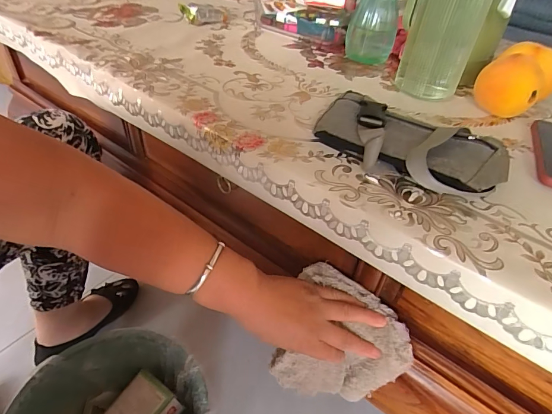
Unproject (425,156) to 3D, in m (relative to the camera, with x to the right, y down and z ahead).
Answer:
(0.147, -0.049, 0.350)

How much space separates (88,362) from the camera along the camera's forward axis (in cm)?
47.8

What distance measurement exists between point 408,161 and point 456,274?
11.8 cm

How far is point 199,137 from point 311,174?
149 mm

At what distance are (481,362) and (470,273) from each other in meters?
0.148

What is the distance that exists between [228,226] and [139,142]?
21.4 centimetres

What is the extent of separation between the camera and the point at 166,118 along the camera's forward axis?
1.465ft

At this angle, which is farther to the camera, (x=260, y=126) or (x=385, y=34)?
(x=385, y=34)

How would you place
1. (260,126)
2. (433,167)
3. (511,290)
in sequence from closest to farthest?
(511,290), (433,167), (260,126)

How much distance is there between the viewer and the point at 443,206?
33.7 cm

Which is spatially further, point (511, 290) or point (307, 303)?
point (307, 303)

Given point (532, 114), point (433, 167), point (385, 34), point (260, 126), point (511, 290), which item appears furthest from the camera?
point (385, 34)

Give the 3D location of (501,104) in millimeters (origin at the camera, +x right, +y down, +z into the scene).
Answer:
(308, -140, 488)

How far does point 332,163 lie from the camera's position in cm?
37.8

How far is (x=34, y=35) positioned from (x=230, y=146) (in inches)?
17.36

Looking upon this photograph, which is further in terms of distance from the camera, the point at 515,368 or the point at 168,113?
the point at 168,113

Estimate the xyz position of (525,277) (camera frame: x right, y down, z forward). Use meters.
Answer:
(0.196, 0.055, 0.280)

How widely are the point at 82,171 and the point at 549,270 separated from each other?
1.290 ft

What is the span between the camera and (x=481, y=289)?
0.283m

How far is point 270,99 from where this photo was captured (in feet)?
1.571

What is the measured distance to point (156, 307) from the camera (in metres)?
0.787

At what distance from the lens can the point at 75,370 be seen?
471 millimetres

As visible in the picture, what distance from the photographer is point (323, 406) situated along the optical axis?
0.656 m
